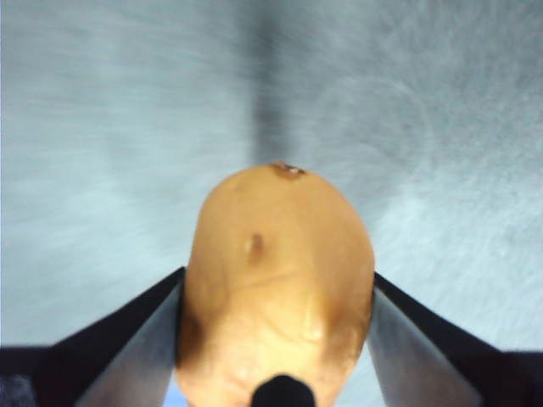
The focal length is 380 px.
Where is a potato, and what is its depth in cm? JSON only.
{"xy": [280, 280], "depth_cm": 8.7}
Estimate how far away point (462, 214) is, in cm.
17.3
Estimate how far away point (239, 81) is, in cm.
15.3
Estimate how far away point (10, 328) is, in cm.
23.2
